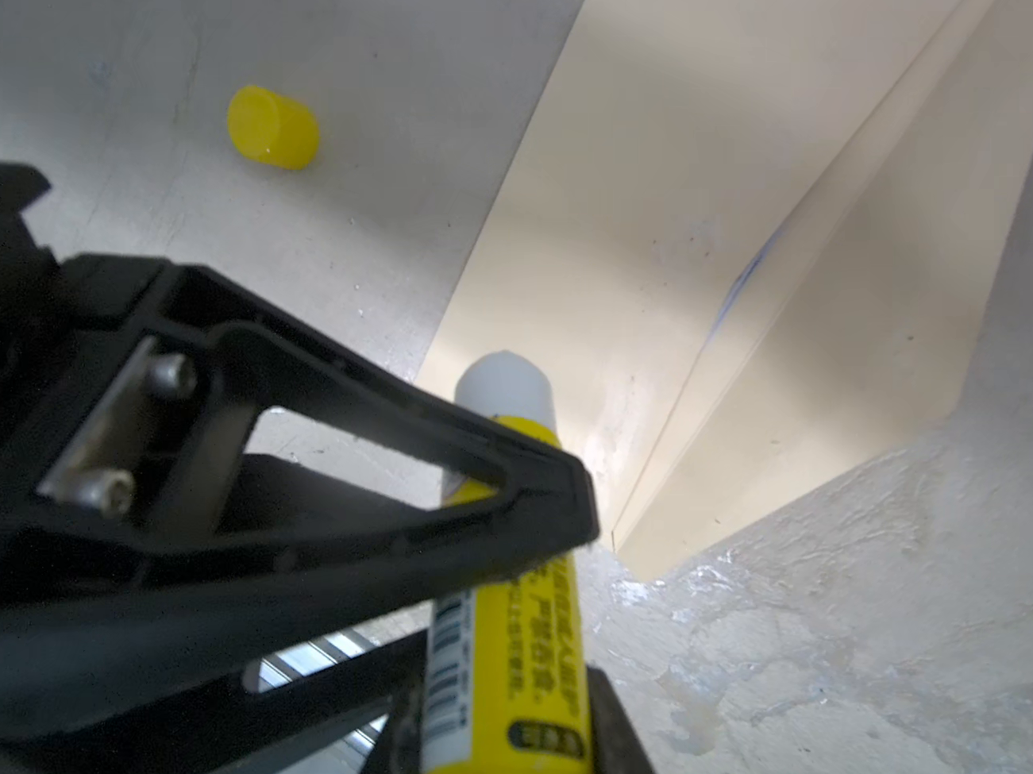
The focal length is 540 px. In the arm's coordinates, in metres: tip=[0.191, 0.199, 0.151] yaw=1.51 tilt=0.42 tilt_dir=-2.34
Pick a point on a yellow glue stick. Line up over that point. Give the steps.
Yellow glue stick: pixel (509, 679)
Spot straight below the gripper: (602, 472)
Gap right in the image ≈ 0.007 m (measured parallel to the ground, though from here the point appears left of the landing spot)
Gap up in the image ≈ 0.018 m (measured parallel to the ground, though from here the point appears below the landing spot)
Image right, in the arm's axes = (cos(yaw), sin(yaw)) = (cos(1.51), sin(1.51)) = (0.061, 0.998)
Image up, in the arm's axes = (-sin(yaw), cos(yaw)) = (-0.998, 0.061)
Move = gap right × image right + gap up × image up = 0.007 × (0.061, 0.998) + 0.018 × (-0.998, 0.061) = (-0.018, 0.008) m
Target = tip + move = (0.191, 0.199) + (-0.018, 0.008) = (0.173, 0.207) m
Distance to move = √((-0.018)² + 0.008²) = 0.01970 m
Already lined up (within 0.02 m)? 0.01970 < 0.02, so yes
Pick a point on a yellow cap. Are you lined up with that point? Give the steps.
Yellow cap: pixel (275, 127)
Spot straight below the gripper: (602, 472)
Gap right in the image ≈ -0.124 m
Gap up in the image ≈ 0.126 m
Image right, in the arm's axes = (cos(yaw), sin(yaw)) = (cos(1.51), sin(1.51)) = (0.061, 0.998)
Image up, in the arm's axes = (-sin(yaw), cos(yaw)) = (-0.998, 0.061)
Move = gap right × image right + gap up × image up = -0.124 × (0.061, 0.998) + 0.126 × (-0.998, 0.061) = (-0.133, -0.116) m
Target = tip + move = (0.191, 0.199) + (-0.133, -0.116) = (0.058, 0.083) m
Distance to move = √((-0.133)² + (-0.116)²) = 0.176 m
Lined up (within 0.02 m)? 0.176 ≥ 0.02, so no
